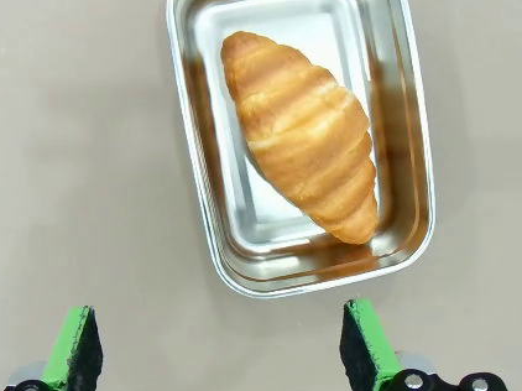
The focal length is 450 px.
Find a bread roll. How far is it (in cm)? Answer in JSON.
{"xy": [304, 124], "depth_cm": 25.0}
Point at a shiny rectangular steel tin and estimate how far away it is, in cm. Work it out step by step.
Location: (327, 0)
Opposite edges: (187, 134), (422, 95)
Apparent span = √((422 − 187)² + (134 − 95)²) = 238 px
Physical span ≈ 13.9 cm
Depth = focal length × physical span / apparent span = 450 × 13.9 / 238 = 26.3 cm
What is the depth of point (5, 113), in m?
0.27
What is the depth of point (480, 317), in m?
0.32
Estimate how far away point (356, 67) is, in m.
0.28
